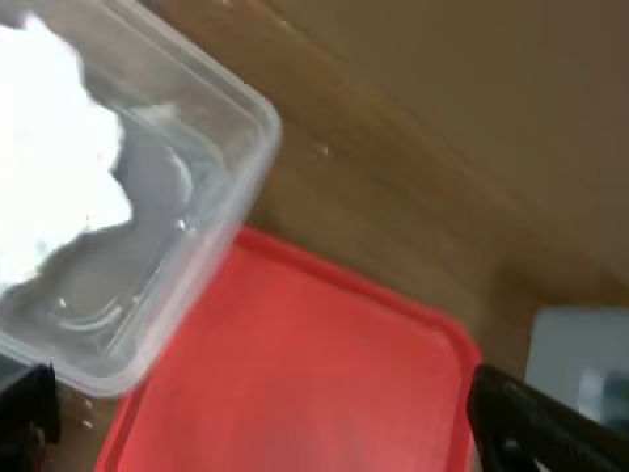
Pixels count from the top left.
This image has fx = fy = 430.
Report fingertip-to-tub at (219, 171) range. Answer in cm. Around 25.5 centimetres, I'd say.
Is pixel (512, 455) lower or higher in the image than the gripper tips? Pixel (512, 455) is lower in the image.
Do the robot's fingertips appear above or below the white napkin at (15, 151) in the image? In the image, the robot's fingertips are below the white napkin at (15, 151).
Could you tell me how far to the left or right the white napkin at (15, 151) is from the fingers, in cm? Best guess: 15.7 centimetres left.
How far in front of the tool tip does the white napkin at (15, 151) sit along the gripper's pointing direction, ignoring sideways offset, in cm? 18.9 centimetres from the fingertips.
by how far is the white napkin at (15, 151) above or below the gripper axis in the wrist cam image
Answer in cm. 0.4 centimetres up.
